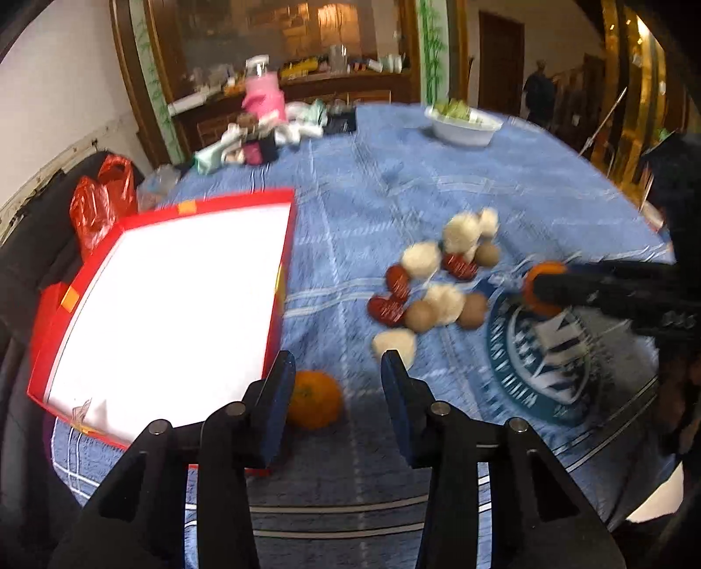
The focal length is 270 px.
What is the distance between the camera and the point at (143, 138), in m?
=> about 1.115 m
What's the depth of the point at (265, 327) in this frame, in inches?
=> about 7.2 in
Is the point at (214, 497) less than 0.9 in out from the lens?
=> nope
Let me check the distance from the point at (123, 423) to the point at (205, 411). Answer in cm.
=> about 7.7 cm
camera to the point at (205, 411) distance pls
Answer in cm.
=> about 14.1 cm
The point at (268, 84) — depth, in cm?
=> about 40.2 cm
